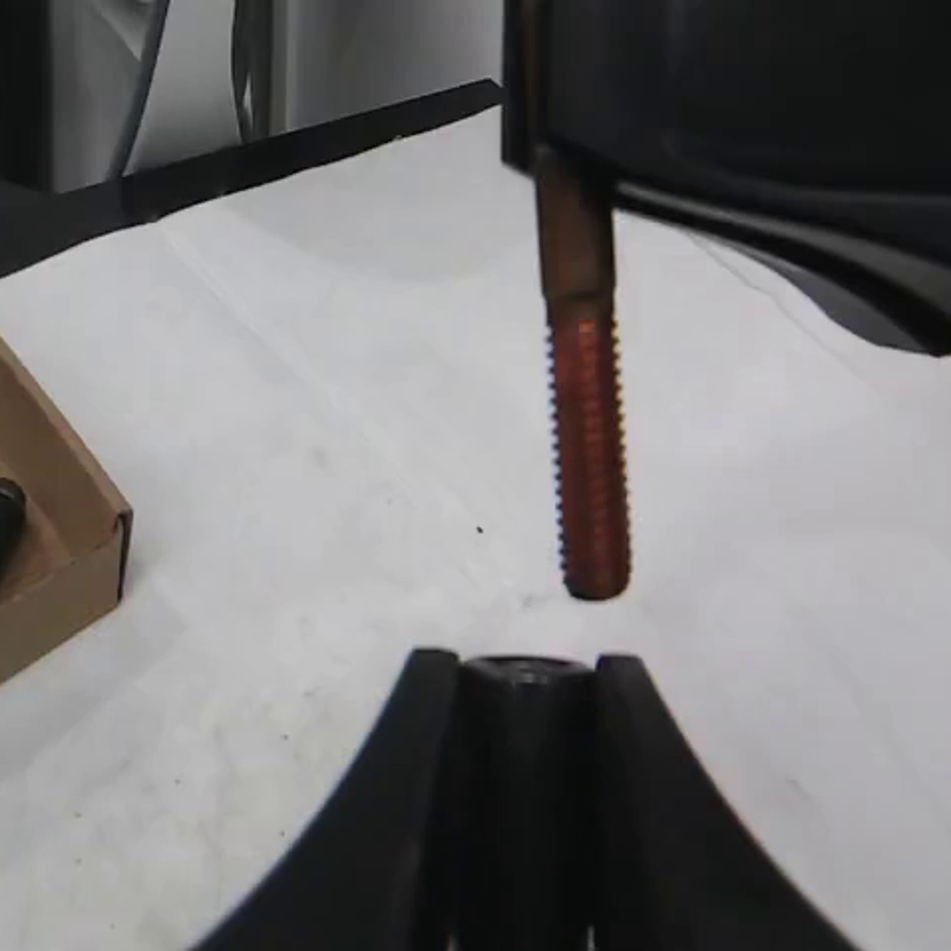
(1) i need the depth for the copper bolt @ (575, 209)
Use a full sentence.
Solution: The copper bolt @ (575, 209) has a depth from the camera of 9.5cm.
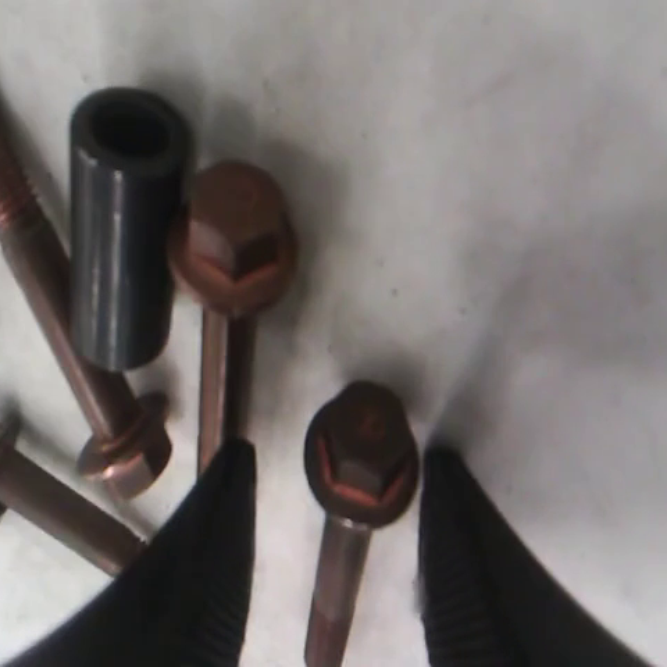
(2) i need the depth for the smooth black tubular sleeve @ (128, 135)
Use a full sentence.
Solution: The smooth black tubular sleeve @ (128, 135) has a depth from the camera of 9.8cm.
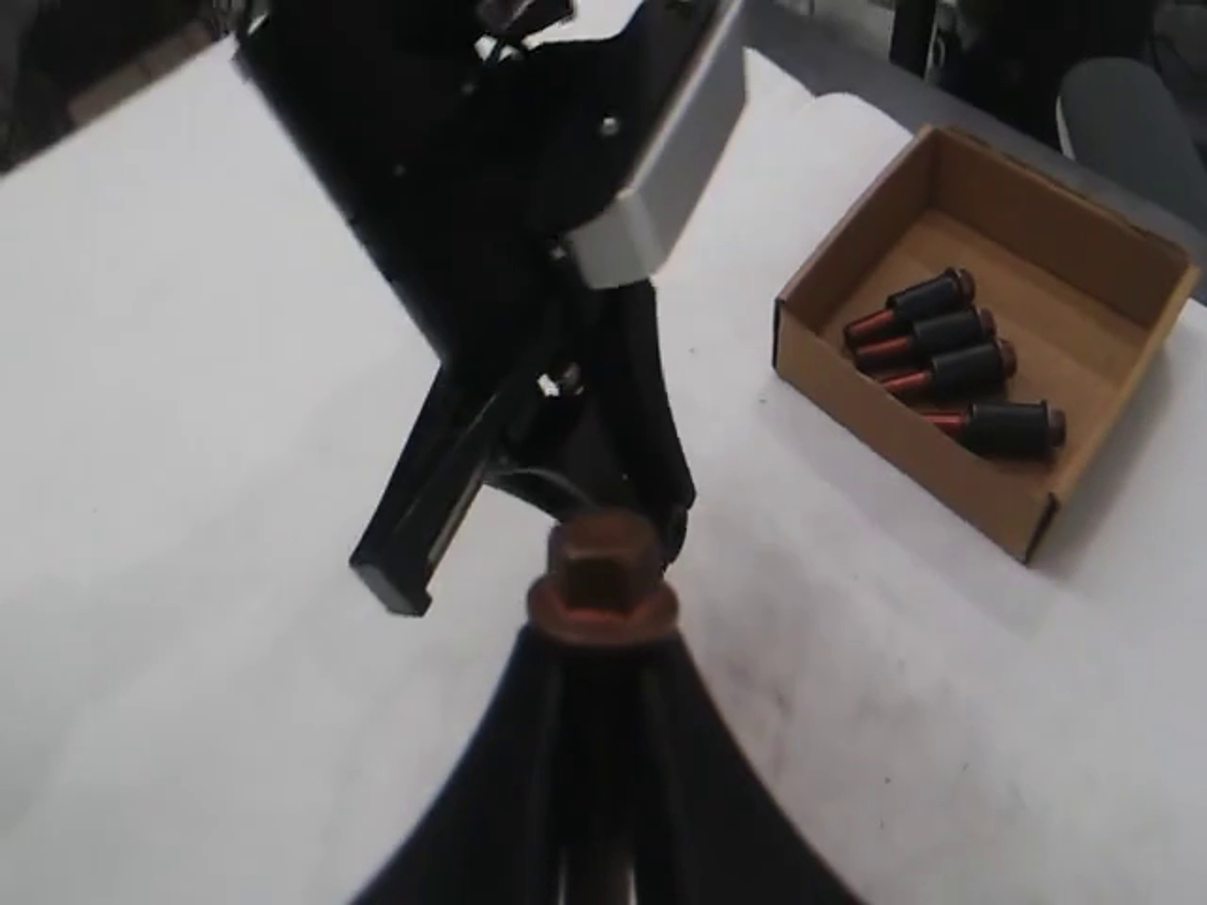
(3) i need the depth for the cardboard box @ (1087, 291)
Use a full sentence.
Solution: The cardboard box @ (1087, 291) has a depth from the camera of 47.6cm.
